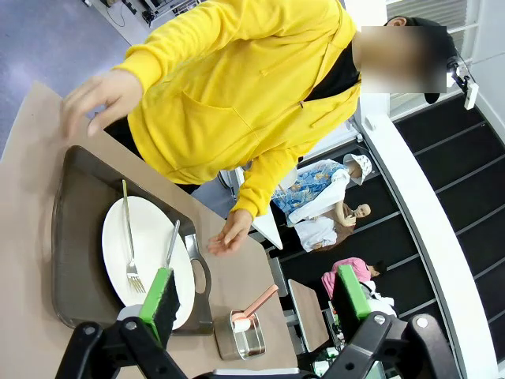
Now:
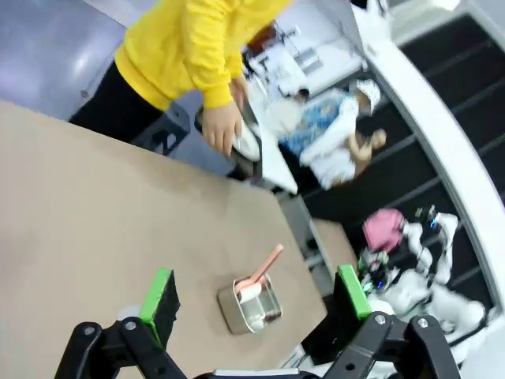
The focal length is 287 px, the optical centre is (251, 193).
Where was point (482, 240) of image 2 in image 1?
[454, 314]
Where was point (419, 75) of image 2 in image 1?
[410, 153]
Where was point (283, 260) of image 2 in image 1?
[268, 307]
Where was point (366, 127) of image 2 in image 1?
[353, 199]
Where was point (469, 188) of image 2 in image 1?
[445, 263]
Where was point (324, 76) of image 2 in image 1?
[320, 144]
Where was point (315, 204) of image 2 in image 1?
[292, 267]
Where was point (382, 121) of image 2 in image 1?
[369, 195]
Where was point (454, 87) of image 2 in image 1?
[442, 166]
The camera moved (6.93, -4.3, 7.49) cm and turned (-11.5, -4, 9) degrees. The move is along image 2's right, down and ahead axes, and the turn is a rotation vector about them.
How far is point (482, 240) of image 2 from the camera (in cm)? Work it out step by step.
Same point in image 1: (454, 314)
Lens distortion: too large to triangulate
Depth by eye ≈ 260.4 cm
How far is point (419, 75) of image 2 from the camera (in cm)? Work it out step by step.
Same point in image 1: (410, 153)
Lens distortion: too large to triangulate
Depth by eye ≈ 313.7 cm
